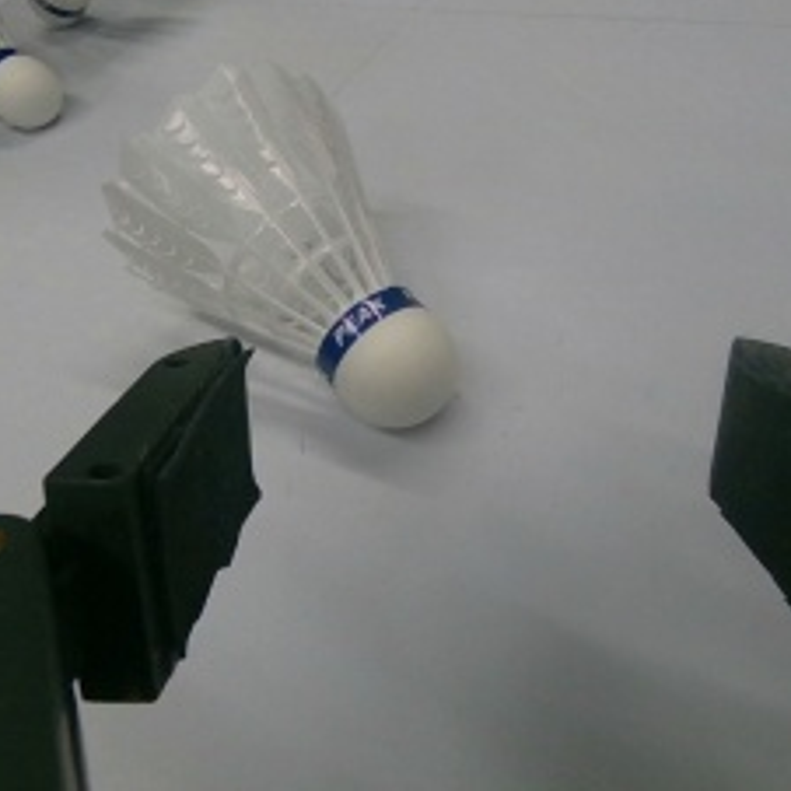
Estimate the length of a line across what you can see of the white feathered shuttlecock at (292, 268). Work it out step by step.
True size: about 8.3 cm
Edge pixels: (173, 109), (410, 425)
Size in the image = sqrt((410 - 173)^2 + (425 - 109)^2) = 395 px
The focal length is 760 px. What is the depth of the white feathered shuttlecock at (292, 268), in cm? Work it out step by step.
Depth = focal length * true size / size in the image = 760 * 8.3 / 395 = 16.0 cm
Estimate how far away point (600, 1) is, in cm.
27.8
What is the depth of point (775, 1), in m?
0.256
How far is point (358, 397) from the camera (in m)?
0.151
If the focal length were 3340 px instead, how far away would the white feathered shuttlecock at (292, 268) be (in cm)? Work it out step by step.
Depth = focal length * true size / size in the image = 3340 * 8.3 / 395 = 70.2 cm
